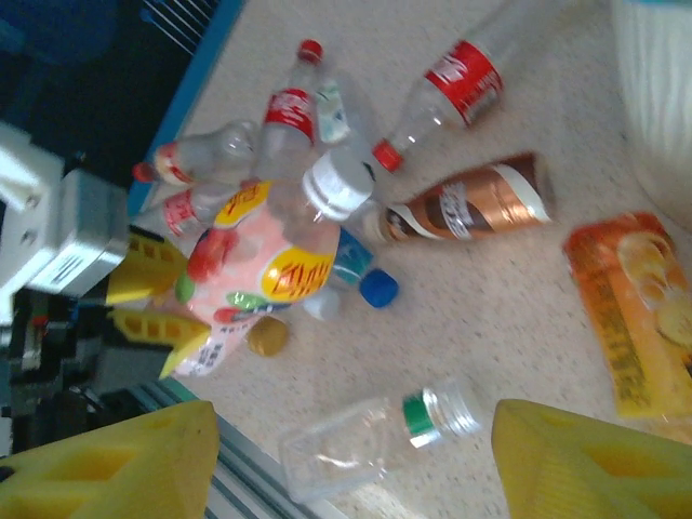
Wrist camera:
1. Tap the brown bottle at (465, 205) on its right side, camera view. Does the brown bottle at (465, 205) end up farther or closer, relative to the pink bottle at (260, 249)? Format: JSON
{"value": "closer"}
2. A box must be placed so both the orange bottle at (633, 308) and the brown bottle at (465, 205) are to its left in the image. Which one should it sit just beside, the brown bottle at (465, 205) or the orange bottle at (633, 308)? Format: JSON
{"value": "the orange bottle"}
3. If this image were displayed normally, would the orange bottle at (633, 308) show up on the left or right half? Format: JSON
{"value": "right"}
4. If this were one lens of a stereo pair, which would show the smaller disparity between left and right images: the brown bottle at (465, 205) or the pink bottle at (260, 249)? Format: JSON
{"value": "the brown bottle"}
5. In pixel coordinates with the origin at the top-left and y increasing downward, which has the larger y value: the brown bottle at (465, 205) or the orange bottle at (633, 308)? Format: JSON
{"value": "the orange bottle"}
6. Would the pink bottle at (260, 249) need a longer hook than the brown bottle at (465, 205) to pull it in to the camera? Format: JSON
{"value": "no"}
